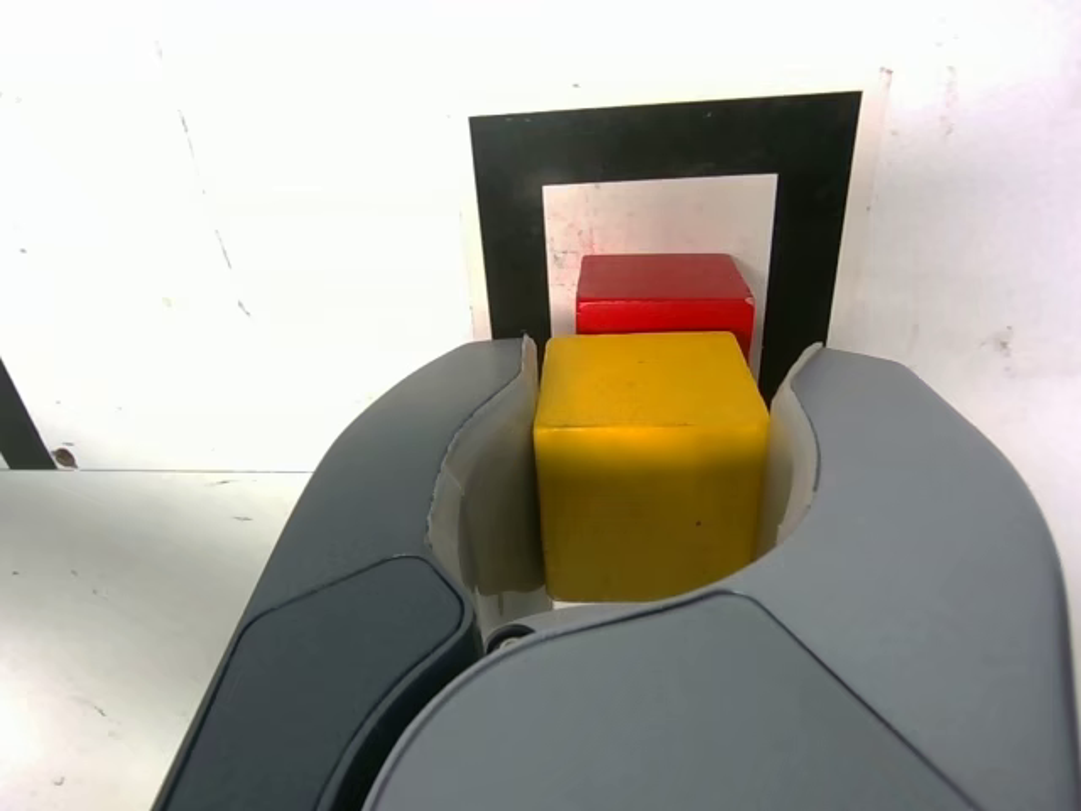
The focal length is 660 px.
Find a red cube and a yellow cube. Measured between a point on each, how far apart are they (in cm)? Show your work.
Red cube: at (632, 291), depth ≈ 15.4 cm
Yellow cube: at (651, 426), depth ≈ 10.7 cm
Gap across the image ≈ 3.0 cm
Depth gap = 15.4 − 10.7 = 4.7 cm
Total distance = √(gap across the image² + depth gap²) = √(3.0² + 4.7²) = 5.6 cm
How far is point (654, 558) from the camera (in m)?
0.117
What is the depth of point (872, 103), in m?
0.159
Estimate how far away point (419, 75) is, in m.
0.167
